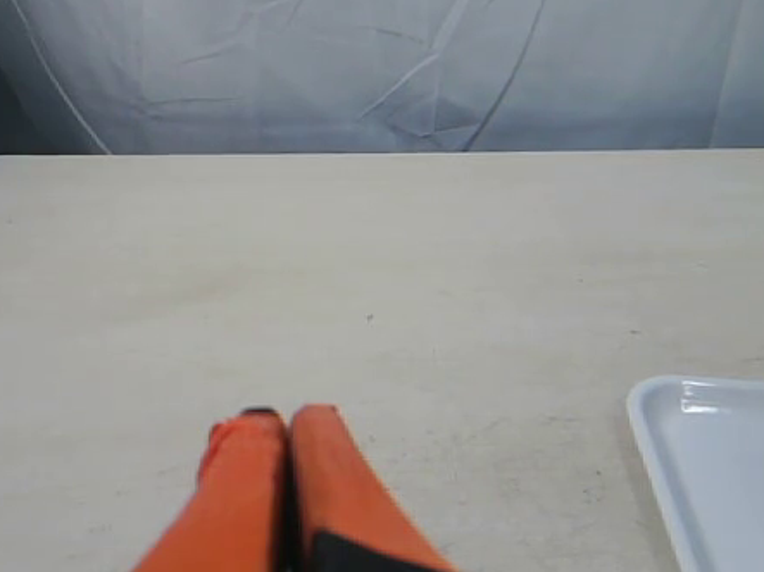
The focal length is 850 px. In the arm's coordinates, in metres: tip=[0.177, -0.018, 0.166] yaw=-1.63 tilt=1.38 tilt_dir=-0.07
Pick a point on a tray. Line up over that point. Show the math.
Tray: pixel (744, 528)
Spot straight below the gripper: below the picture
Error right in the picture ≈ 0.208 m
Error up in the picture ≈ 0.167 m
Picture right, in the arm's axes = (cos(yaw), sin(yaw)) = (cos(-1.63), sin(-1.63)) = (-0.059, -0.998)
Picture up, in the arm's axes = (-sin(yaw), cos(yaw)) = (0.998, -0.059)
Move = error right * picture right + error up * picture up = 0.208 * (-0.059, -0.998) + 0.167 * (0.998, -0.059) = (0.154, -0.217) m
New position = tip + move = (0.177, -0.018) + (0.154, -0.217) = (0.331, -0.235) m
Distance to move = sqrt(0.154^2 + (-0.217)^2) = 0.266 m
Lined up already (within 0.02 m)? 0.266 >= 0.02, so no
